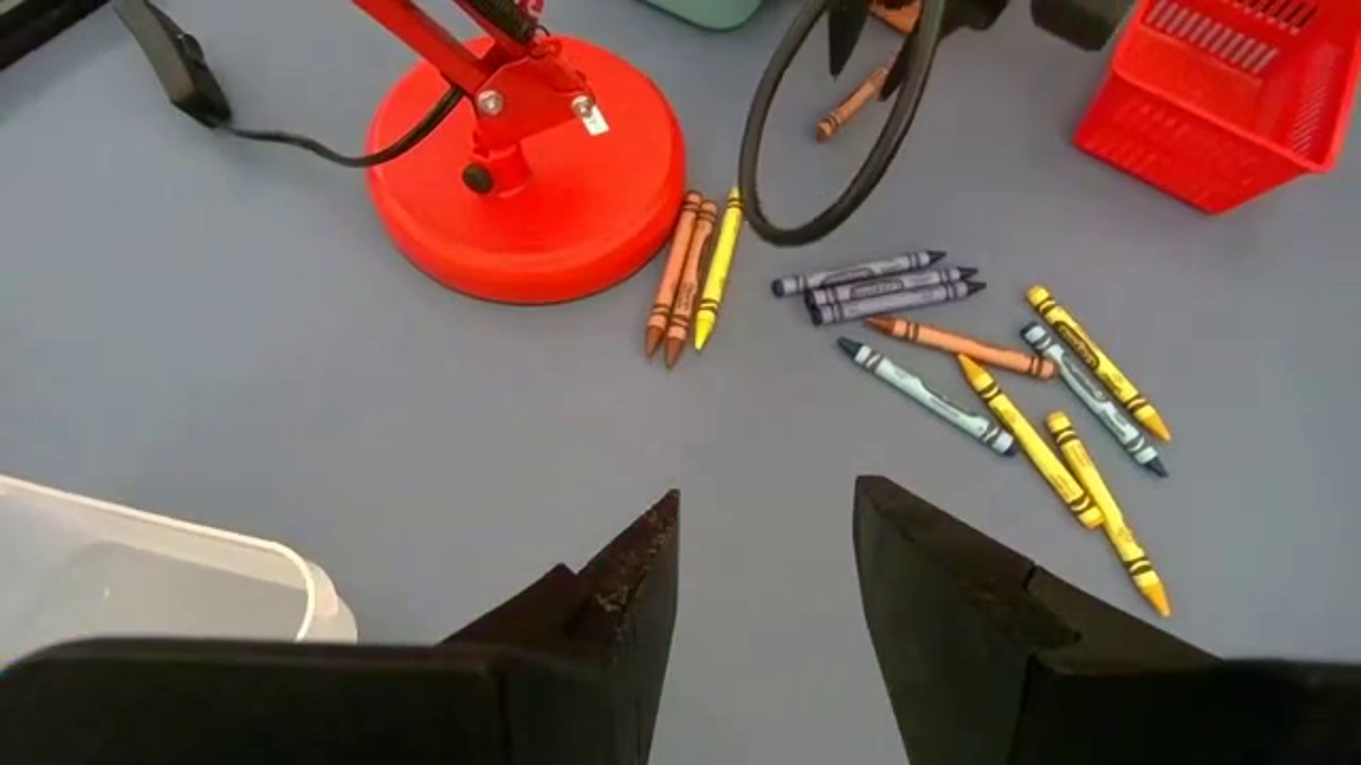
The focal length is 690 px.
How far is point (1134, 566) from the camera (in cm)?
28.5
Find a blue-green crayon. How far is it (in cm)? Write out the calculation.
Pixel: (866, 358)
Edge pixels: (838, 339), (1015, 449)
Span in pixels = √((1015 − 838)² + (449 − 339)²) = 208 px
Actual span ≈ 9.1 cm
Distance from the camera = focal length × actual span / span in pixels = 690 × 9.1 / 208 = 30.2 cm
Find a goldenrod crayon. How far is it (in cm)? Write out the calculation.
Pixel: (1051, 311)
Edge pixels: (1031, 288), (1169, 439)
Span in pixels = √((1169 − 1031)² + (439 − 288)²) = 205 px
Actual span ≈ 9.2 cm
Distance from the camera = focal length × actual span / span in pixels = 690 × 9.2 / 205 = 31.0 cm
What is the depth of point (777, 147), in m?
0.364
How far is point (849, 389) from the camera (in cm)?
31.0
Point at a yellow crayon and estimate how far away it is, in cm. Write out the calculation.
Pixel: (1051, 468)
Edge pixels: (958, 355), (1098, 526)
Span in pixels = √((1098 − 958)² + (526 − 355)²) = 221 px
Actual span ≈ 9.3 cm
Distance from the camera = focal length × actual span / span in pixels = 690 × 9.3 / 221 = 29.0 cm
